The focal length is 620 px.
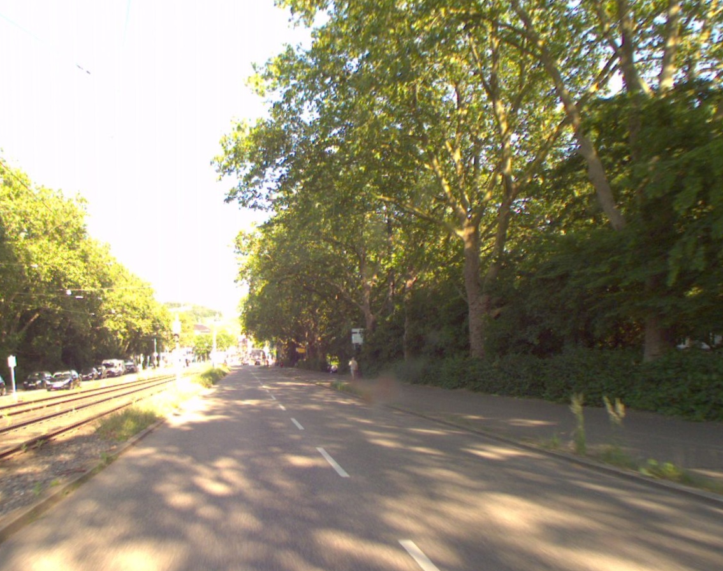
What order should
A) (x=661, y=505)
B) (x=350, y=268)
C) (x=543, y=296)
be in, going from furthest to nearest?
1. (x=350, y=268)
2. (x=543, y=296)
3. (x=661, y=505)

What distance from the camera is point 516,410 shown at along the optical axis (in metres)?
17.8

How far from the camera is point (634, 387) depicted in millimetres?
16642

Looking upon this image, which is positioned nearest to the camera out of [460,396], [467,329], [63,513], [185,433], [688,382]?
[63,513]

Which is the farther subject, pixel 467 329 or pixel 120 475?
pixel 467 329

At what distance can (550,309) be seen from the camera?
22732 mm

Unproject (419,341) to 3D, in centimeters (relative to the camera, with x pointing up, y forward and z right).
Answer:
(-317, 3626, 286)

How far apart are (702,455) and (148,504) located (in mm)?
7945

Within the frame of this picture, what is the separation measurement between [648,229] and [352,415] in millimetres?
8744

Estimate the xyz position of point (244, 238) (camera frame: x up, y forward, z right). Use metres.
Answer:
(3.62, 47.06, -9.26)

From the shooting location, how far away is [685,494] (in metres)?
7.70

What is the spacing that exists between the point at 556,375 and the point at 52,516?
16793mm

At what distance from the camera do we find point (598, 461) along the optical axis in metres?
9.70

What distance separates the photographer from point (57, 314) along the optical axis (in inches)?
2421

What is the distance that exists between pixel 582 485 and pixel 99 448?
25.0ft

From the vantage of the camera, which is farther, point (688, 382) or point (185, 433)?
point (688, 382)

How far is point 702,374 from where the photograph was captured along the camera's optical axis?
14163 mm

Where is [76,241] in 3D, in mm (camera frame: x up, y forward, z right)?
(4842, 61312, -30132)

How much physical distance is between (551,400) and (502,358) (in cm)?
364

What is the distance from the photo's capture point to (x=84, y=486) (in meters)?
7.10

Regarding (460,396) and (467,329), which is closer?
(460,396)

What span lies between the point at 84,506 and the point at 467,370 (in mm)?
21472

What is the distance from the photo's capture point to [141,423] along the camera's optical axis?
44.1 feet
